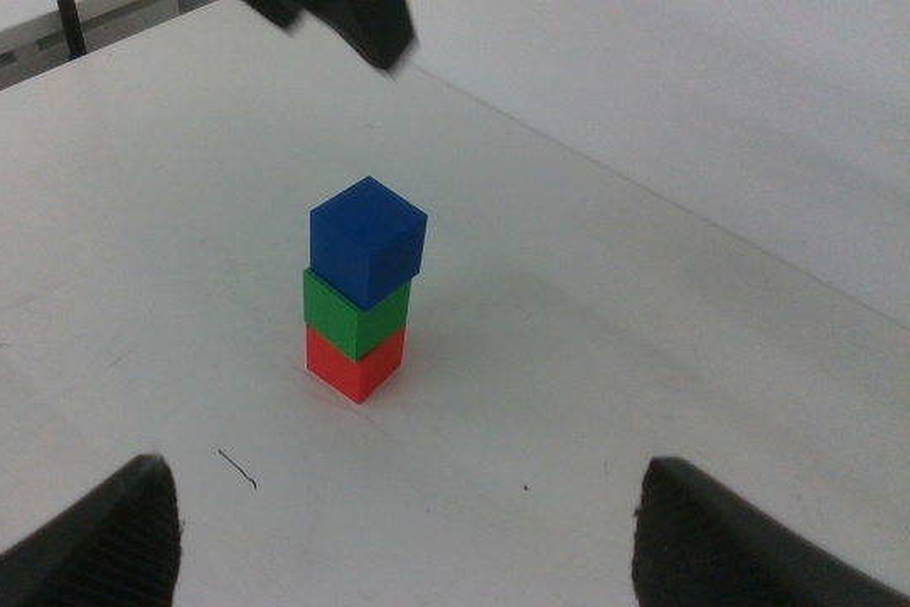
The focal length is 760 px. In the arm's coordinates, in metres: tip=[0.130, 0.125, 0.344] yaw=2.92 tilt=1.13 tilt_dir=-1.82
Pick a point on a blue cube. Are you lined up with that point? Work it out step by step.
Blue cube: pixel (368, 226)
Where the gripper would land if lowered straight down: below the picture
Offset right in the picture ≈ 0.002 m
Offset up in the picture ≈ 0.275 m
Picture right, in the arm's axes = (cos(yaw), sin(yaw)) = (cos(2.92), sin(2.92)) = (-0.976, 0.220)
Picture up, in the arm's axes = (-sin(yaw), cos(yaw)) = (-0.220, -0.976)
Move = offset right * picture right + offset up * picture up = 0.002 * (-0.976, 0.220) + 0.275 * (-0.220, -0.976) = (-0.062, -0.268) m
Goal = tip + move = (0.130, 0.125) + (-0.062, -0.268) = (0.068, -0.143) m
Distance to move = sqrt((-0.062)^2 + (-0.268)^2) = 0.275 m
Lined up (within 0.02 m)? 0.275 >= 0.02, so no
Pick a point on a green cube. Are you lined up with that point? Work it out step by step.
Green cube: pixel (358, 329)
Where the gripper would land if lowered straight down: below the picture
Offset right in the picture ≈ 0.002 m
Offset up in the picture ≈ 0.262 m
Picture right, in the arm's axes = (cos(yaw), sin(yaw)) = (cos(2.92), sin(2.92)) = (-0.976, 0.220)
Picture up, in the arm's axes = (-sin(yaw), cos(yaw)) = (-0.220, -0.976)
Move = offset right * picture right + offset up * picture up = 0.002 * (-0.976, 0.220) + 0.262 * (-0.220, -0.976) = (-0.060, -0.255) m
Goal = tip + move = (0.130, 0.125) + (-0.060, -0.255) = (0.070, -0.130) m
Distance to move = sqrt((-0.060)^2 + (-0.255)^2) = 0.262 m
Lined up (within 0.02 m)? 0.262 >= 0.02, so no
